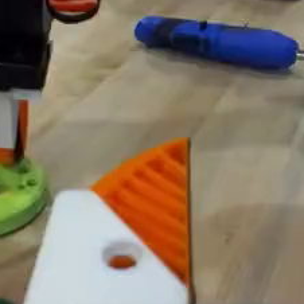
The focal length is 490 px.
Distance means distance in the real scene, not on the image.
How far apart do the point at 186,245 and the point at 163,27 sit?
49.9 cm

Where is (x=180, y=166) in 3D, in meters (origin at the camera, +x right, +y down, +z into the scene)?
(0.010, 0.005, 0.174)

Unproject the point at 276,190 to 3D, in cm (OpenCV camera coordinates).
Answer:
(10.8, 3.3, 41.9)

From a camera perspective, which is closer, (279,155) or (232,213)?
(232,213)

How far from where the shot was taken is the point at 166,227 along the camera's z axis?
0.153 meters

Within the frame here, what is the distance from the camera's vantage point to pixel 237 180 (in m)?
0.429

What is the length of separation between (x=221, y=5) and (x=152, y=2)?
10.9 centimetres

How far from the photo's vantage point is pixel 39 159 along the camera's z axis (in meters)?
0.460

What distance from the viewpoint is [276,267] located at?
0.356m

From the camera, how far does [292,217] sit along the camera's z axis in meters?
0.394

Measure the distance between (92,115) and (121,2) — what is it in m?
0.322

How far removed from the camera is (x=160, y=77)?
1.893 ft

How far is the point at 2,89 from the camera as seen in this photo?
325 millimetres

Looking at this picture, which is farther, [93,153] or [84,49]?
[84,49]

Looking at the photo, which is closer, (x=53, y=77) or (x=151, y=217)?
(x=151, y=217)

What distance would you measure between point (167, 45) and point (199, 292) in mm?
363

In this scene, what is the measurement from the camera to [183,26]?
603mm
